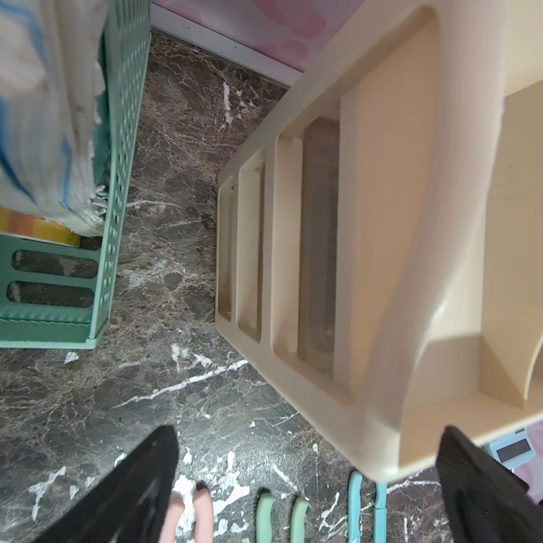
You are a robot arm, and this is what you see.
1. From the tips of the fingers, how far is it to the organizer at (465, 197) (centimeters)? Reply in plain English.
Straight-line range from the fingertips to the organizer at (465, 197): 8.0 cm.
